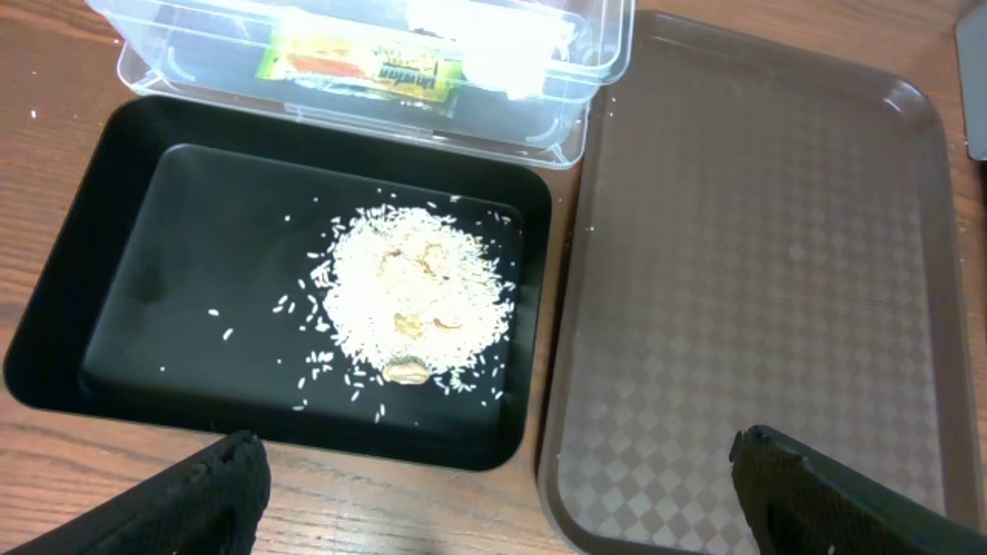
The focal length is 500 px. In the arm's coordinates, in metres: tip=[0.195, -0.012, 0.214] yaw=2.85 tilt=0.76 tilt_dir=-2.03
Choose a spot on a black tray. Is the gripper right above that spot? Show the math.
Black tray: at (179, 245)
Where the gripper would land: (438, 437)
Offset right in the picture ≈ -0.168 m
Offset up in the picture ≈ 0.114 m
Picture right, in the arm's axes = (cos(yaw), sin(yaw)) = (cos(2.85), sin(2.85)) = (-0.958, 0.287)
Picture up, in the arm's axes = (-sin(yaw), cos(yaw)) = (-0.287, -0.958)
Move = offset right × picture right + offset up × picture up = -0.168 × (-0.958, 0.287) + 0.114 × (-0.287, -0.958) = (0.128, -0.157) m
Goal = tip + move = (0.195, -0.012) + (0.128, -0.157) = (0.323, -0.169) m
Length of the move = √(0.128² + (-0.157)²) = 0.203 m
Lined up (within 0.02 m)? 0.203 ≥ 0.02, so no
